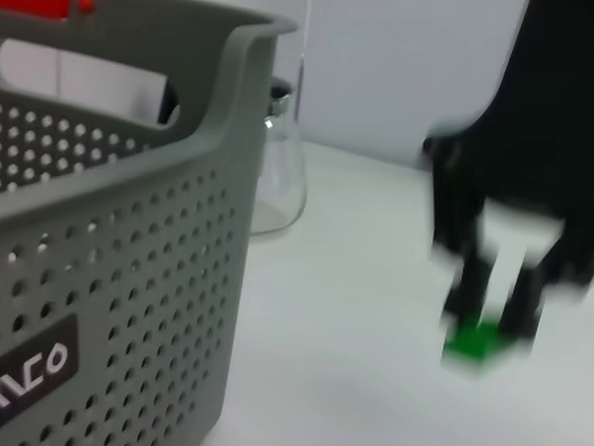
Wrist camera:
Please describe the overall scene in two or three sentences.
A grey perforated plastic basket stands on a white surface at the left, with a clear glass vessel partly visible behind it. On the right, a dark, blurred gripper is positioned over the surface with something bright green at its tip. Part of a red item is visible at the upper left.
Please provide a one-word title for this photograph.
Robotics
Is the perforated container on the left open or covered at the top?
Open at the top
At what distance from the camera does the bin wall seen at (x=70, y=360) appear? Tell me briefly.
0.245 meters.
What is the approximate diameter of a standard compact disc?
About 12 centimetres
